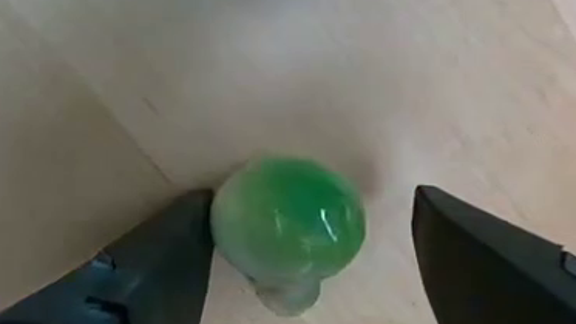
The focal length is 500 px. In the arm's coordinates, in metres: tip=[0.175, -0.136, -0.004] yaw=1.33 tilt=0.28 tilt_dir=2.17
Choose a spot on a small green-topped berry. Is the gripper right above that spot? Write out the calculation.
Small green-topped berry: at (288, 221)
Where the gripper would land: (310, 215)
Error right in the image ≈ -0.008 m
Error up in the image ≈ 0.004 m
Image right, in the arm's axes = (cos(yaw), sin(yaw)) = (cos(1.33), sin(1.33)) = (0.238, 0.971)
Image up, in the arm's axes = (-sin(yaw), cos(yaw)) = (-0.971, 0.238)
Move = error right * image right + error up * image up = -0.008 * (0.238, 0.971) + 0.004 * (-0.971, 0.238) = (-0.006, -0.007) m
New position = tip + move = (0.175, -0.136) + (-0.006, -0.007) = (0.169, -0.143) m
Distance to move = sqrt((-0.006)^2 + (-0.007)^2) = 0.009 m
Lined up (within 0.02 m)? 0.009 < 0.02, so yes
